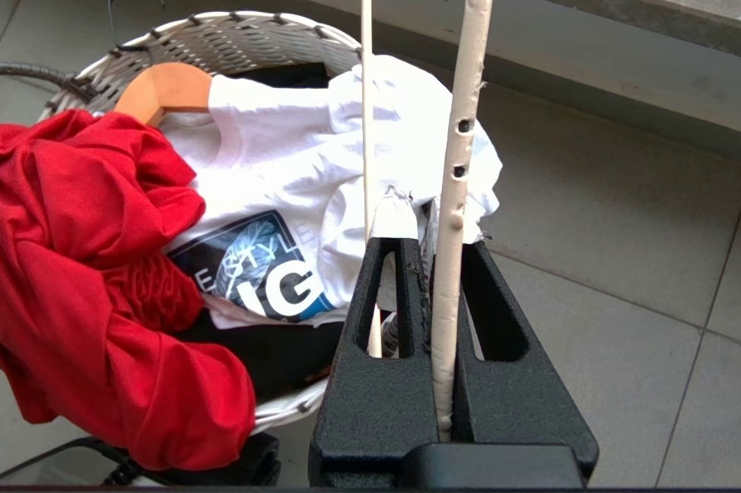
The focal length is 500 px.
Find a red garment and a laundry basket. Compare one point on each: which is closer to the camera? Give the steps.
Red garment: pixel (61, 197), depth ≈ 33.0 cm
Laundry basket: pixel (230, 43), depth ≈ 44.0 cm
Comparison: 33.0 < 44.0
Closer to the camera: red garment
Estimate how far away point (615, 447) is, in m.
0.64
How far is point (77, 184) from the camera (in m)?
0.34
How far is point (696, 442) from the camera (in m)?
0.63
